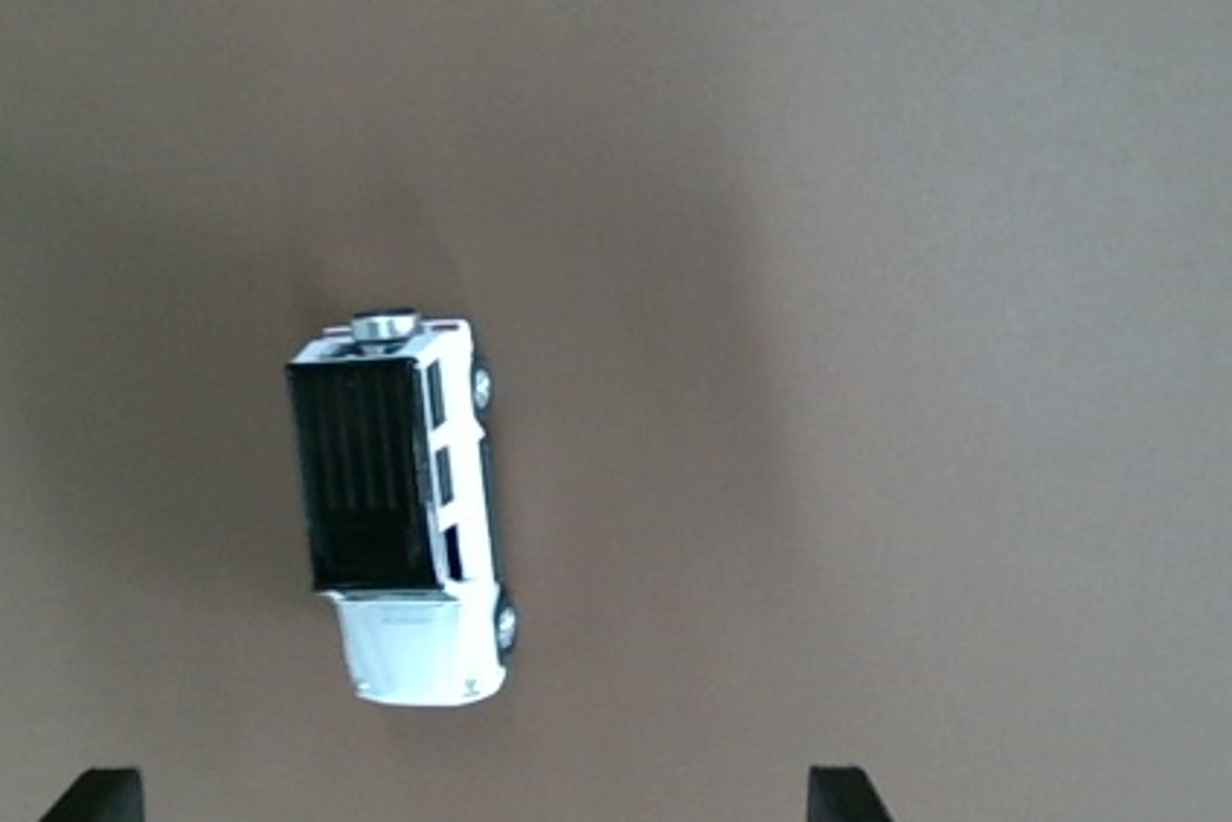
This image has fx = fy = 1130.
**How long is it, the white jeep toy located at x=396, y=387 in inches?**
5.0 in

**Measure the width of the white jeep toy located at x=396, y=387 from the image. Use inches.**
2.3 in

**Report the depth value at the white jeep toy located at x=396, y=387. Use inches.**
12.7 in

